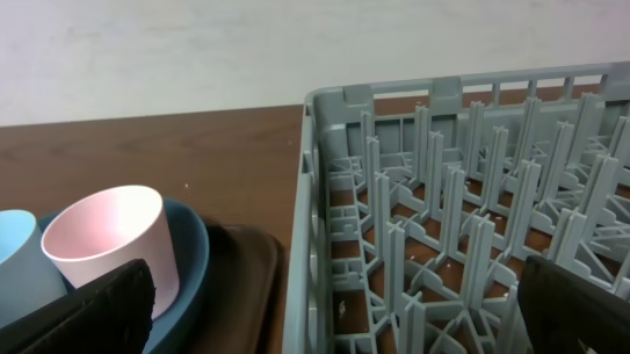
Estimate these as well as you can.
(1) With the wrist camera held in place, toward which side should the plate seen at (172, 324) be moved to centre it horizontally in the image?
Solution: right
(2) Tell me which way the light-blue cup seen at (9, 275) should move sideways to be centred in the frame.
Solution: right
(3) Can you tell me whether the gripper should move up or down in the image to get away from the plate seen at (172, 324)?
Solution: up
